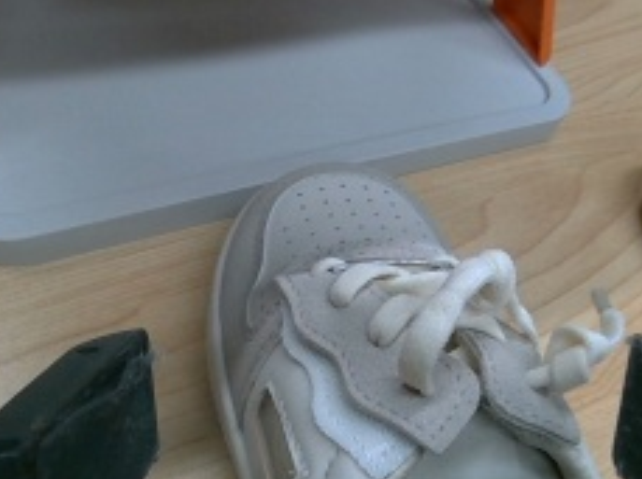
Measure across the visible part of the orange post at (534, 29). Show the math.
Real size ≈ 1.9 cm
Opposite edges: (508, 29), (553, 29)
Size in pixels = 553 - 508 = 45 px
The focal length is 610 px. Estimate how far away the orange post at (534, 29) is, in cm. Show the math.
Distance from the camera = focal length · real size / size in pixels = 610 · 1.9 / 45 = 25.8 cm
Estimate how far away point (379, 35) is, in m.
0.25
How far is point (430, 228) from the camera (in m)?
0.16
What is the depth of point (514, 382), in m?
0.11
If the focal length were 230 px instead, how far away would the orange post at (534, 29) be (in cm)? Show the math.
Distance from the camera = focal length · real size / size in pixels = 230 · 1.9 / 45 = 9.7 cm
